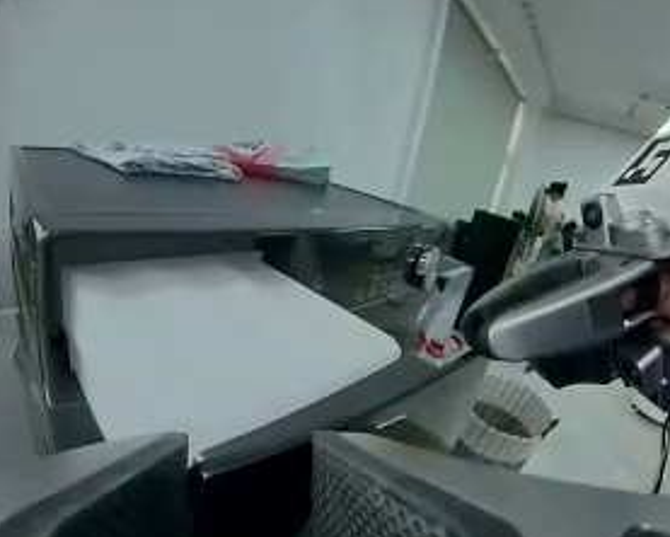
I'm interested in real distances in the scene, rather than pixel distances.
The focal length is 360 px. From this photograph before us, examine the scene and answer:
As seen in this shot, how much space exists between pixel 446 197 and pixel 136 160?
3.39m

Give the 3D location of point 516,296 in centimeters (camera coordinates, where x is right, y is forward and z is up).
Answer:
(11.9, 23.8, -1.8)

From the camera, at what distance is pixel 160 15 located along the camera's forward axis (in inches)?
31.26

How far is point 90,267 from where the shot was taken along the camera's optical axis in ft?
0.72

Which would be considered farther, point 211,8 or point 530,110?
point 530,110

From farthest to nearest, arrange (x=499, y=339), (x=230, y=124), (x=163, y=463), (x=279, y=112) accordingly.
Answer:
(x=279, y=112), (x=230, y=124), (x=499, y=339), (x=163, y=463)

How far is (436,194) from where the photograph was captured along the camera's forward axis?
3244 millimetres

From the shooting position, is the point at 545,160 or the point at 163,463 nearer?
the point at 163,463

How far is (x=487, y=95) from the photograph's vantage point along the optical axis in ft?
12.09

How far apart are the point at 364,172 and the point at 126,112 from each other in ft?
4.41

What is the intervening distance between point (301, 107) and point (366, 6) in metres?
0.65

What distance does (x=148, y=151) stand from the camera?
482mm

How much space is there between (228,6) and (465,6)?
8.112ft

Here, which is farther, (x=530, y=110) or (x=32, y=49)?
(x=530, y=110)

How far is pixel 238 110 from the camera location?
1140mm

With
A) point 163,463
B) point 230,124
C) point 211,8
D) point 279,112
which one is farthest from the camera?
point 279,112

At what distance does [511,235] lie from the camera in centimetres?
340.8

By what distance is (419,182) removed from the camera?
2.81 m

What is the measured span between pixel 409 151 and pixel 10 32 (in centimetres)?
214.1

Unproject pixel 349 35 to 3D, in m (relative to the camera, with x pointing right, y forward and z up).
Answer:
(0.102, 1.473, 1.026)

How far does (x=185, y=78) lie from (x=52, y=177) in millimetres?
794

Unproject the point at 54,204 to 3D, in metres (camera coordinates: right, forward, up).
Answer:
(-0.219, 0.232, 0.051)

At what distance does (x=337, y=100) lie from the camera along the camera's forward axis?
5.121 ft
